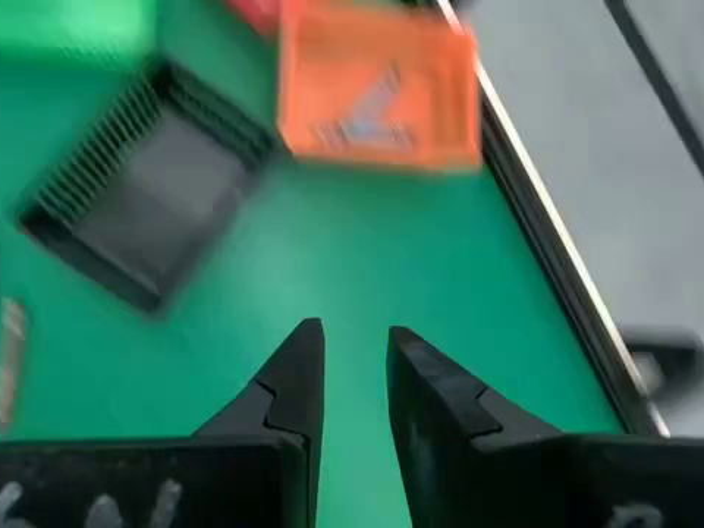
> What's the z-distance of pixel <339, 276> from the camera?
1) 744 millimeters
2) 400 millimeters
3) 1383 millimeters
2
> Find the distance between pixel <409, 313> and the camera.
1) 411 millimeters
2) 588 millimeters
1
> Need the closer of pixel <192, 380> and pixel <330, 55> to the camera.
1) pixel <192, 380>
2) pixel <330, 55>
1
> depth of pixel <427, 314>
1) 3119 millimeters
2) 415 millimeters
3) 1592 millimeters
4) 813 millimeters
2
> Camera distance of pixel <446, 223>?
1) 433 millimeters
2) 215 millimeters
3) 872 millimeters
1
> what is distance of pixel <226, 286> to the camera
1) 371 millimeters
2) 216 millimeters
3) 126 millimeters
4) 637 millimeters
1
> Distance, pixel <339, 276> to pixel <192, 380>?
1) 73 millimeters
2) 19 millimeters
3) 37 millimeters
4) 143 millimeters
4
